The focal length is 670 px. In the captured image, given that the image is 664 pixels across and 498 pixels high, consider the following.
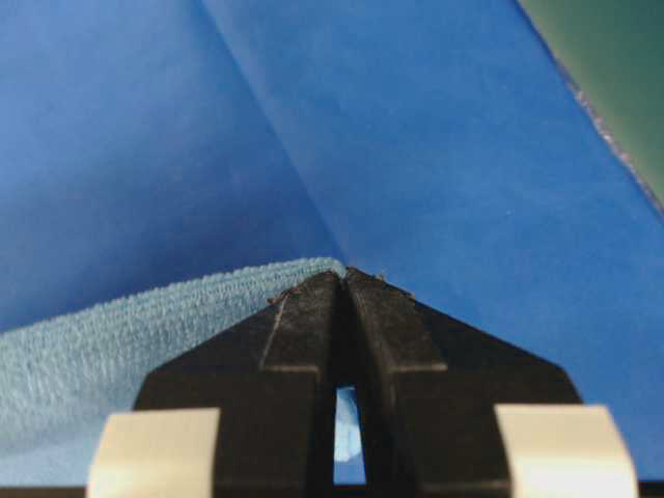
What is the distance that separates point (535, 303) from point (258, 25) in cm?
20.7

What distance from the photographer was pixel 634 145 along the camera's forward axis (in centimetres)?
33.7

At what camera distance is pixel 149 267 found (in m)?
0.325

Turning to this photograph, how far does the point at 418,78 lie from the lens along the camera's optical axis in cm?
36.5

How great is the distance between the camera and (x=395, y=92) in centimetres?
36.2

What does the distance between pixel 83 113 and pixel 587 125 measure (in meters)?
0.258

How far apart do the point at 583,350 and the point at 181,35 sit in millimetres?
260

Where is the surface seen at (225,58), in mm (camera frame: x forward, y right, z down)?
(361, -55, -108)

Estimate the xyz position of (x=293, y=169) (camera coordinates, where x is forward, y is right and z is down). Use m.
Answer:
(0.347, -0.018, -0.046)

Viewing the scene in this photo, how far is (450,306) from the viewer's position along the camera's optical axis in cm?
32.7

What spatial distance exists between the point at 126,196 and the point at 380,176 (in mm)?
129

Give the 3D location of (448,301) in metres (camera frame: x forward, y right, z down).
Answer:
(0.327, 0.058, 0.021)

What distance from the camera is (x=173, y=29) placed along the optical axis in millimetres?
362

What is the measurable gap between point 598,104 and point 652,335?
12.0cm

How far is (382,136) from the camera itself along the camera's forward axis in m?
0.355

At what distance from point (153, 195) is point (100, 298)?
0.057m

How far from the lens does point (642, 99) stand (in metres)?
0.343

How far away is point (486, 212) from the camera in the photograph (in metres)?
0.335
